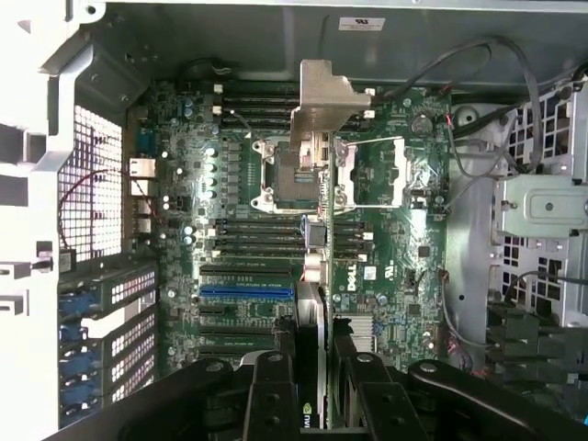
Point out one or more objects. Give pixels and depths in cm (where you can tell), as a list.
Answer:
- CPU socket [287,173]: 35.4 cm
- gpu [317,277]

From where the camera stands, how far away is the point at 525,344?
0.288 meters

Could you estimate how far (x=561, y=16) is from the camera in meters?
0.220

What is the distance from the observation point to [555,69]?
297mm

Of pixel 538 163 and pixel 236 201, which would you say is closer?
pixel 538 163

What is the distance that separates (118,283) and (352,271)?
210 mm

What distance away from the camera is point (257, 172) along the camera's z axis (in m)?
0.356

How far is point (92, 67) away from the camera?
23.0 centimetres

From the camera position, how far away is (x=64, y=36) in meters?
0.209

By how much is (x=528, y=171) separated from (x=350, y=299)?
192 millimetres

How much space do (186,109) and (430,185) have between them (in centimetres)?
24.8

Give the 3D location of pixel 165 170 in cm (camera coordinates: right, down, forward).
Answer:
(-12.5, -5.4, 35.6)

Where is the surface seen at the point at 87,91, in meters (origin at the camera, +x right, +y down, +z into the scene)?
(-0.144, -0.094, 0.251)

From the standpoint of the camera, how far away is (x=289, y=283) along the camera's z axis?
358mm

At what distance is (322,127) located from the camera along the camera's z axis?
13.6 centimetres

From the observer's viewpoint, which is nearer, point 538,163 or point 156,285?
point 538,163

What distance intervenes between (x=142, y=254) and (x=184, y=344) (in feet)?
0.331
